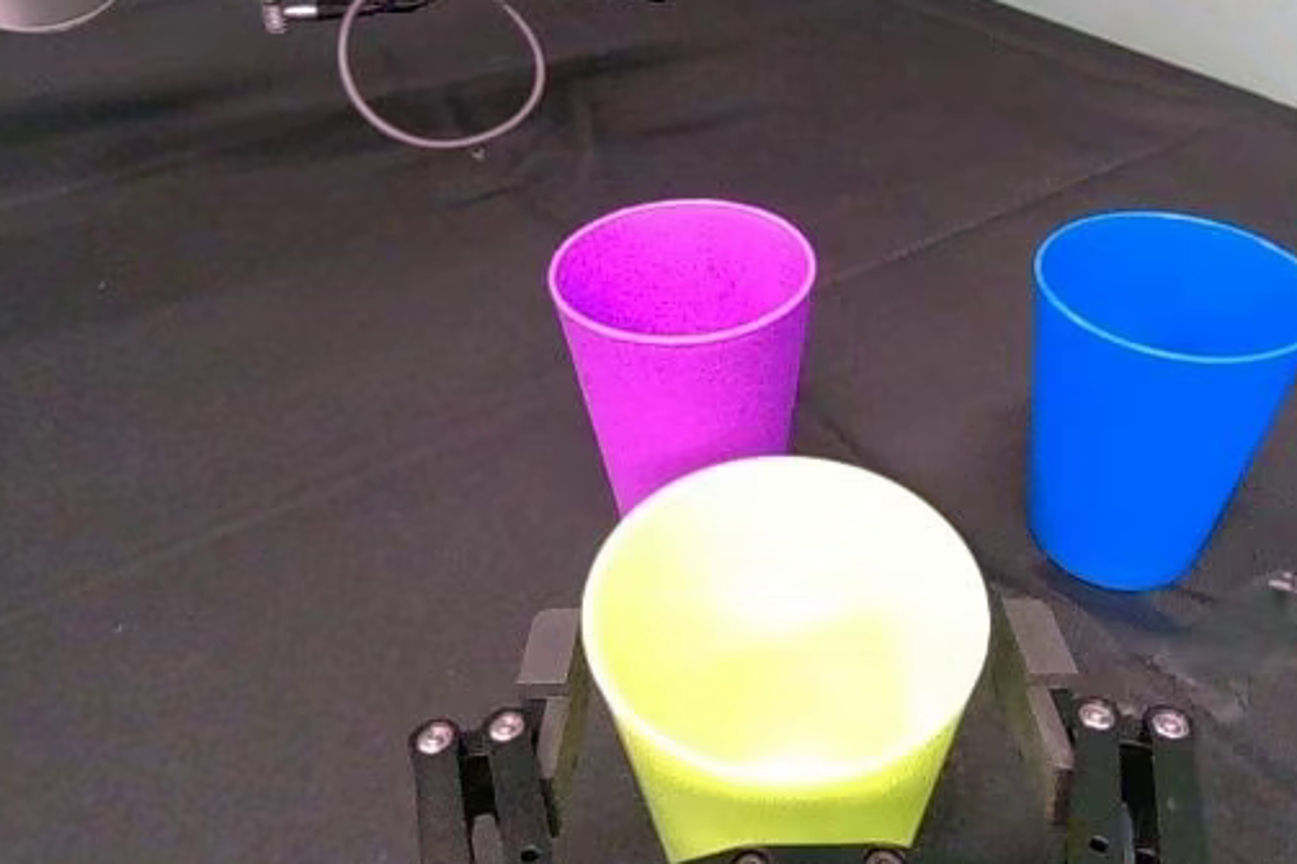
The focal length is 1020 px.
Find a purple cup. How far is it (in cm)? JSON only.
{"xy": [679, 295], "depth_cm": 28.1}
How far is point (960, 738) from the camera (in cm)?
23.0
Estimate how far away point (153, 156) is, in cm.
49.6
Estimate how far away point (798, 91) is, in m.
0.537
